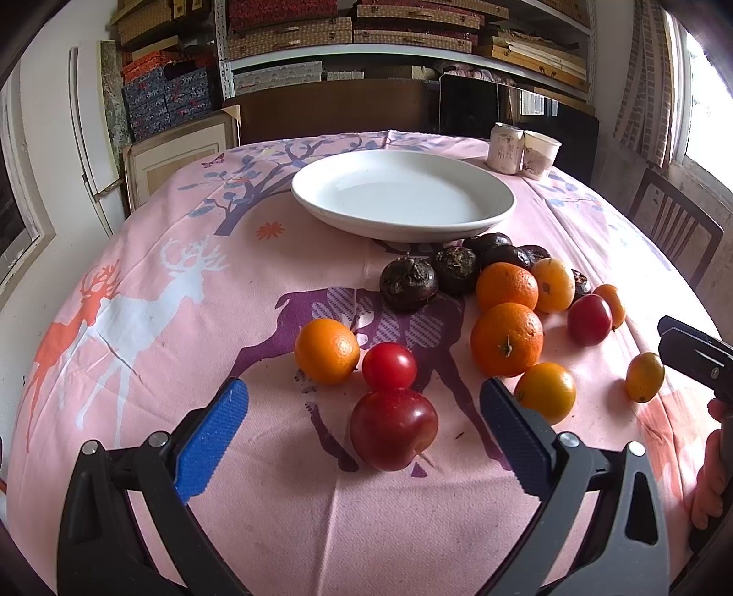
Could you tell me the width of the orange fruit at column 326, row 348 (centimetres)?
Maybe 3.5 centimetres.
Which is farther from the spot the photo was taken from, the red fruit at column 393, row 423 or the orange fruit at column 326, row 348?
The orange fruit is further.
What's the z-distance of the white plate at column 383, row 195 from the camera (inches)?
Looks like 12.7 inches.
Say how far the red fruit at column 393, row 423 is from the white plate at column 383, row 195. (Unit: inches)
~10.9 inches
